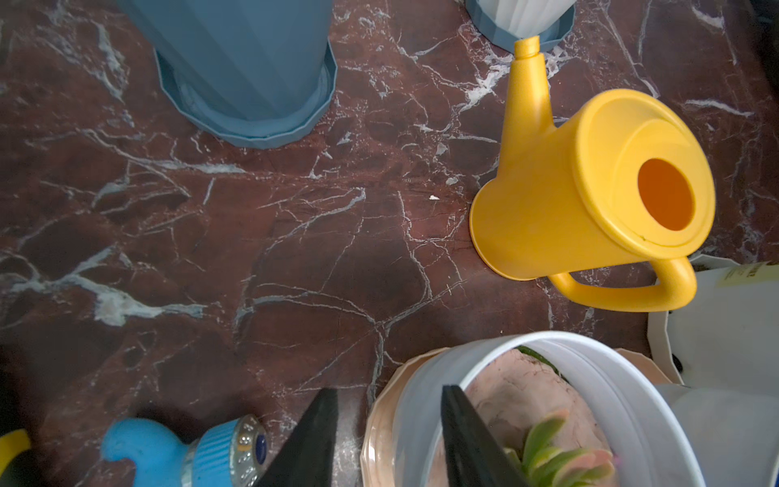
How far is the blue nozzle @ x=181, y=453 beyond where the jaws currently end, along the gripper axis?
0.027 meters
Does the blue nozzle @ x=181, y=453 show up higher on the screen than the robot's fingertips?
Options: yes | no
no
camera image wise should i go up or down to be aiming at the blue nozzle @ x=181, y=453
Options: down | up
down
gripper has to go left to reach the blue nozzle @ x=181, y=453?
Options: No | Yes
Yes
